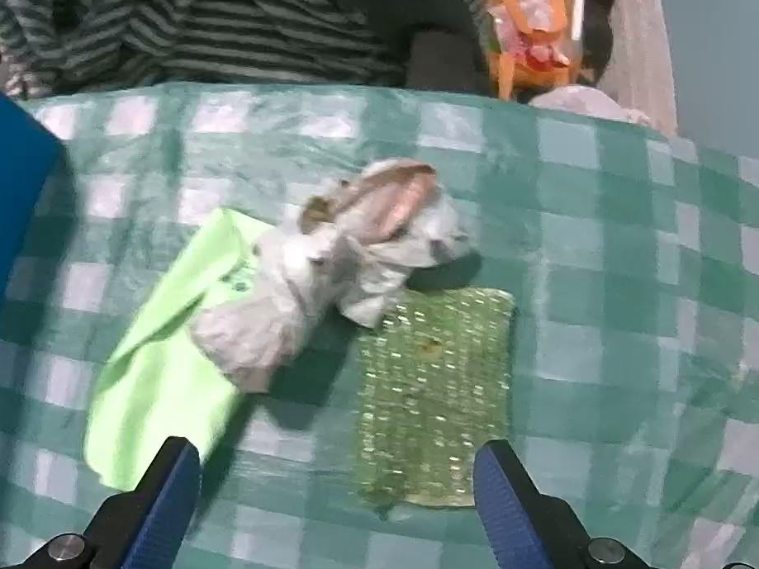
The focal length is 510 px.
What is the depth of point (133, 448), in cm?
26.1
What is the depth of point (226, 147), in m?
0.29
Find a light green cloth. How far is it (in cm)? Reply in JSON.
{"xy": [158, 357], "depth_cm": 26.8}
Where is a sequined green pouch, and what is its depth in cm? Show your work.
Pixel: (435, 398)
Opposite edges: (433, 508), (436, 290)
Span in the image = sqrt((436 - 433)^2 + (508 - 290)^2) = 218 px
Real span: about 10.7 cm
Distance from the camera = focal length * real span / span in the image = 510 * 10.7 / 218 = 25.0 cm
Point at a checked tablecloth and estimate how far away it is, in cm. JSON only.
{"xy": [646, 249], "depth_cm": 24.1}
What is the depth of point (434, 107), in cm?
27.4
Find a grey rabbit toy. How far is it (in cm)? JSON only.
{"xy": [332, 274], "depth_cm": 23.0}
